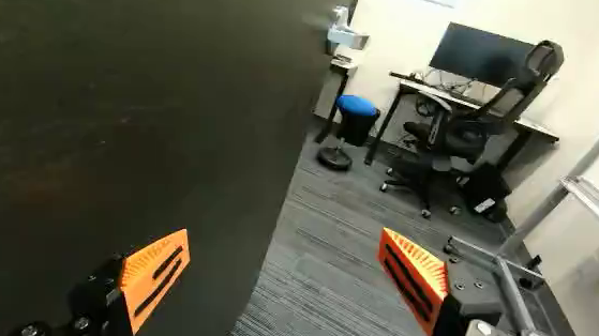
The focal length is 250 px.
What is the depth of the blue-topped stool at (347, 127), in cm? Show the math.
Real span ≈ 61.5 cm
Opposite edges: (328, 167), (362, 98)
Apparent span = √((362 − 328)² + (167 − 98)²) = 77 px
Distance from the camera = focal length × real span ÷ apparent span = 250 × 61.5 ÷ 77 = 199.7 cm
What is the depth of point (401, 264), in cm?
15.1
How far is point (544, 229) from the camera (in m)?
1.648
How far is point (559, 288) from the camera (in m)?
1.362
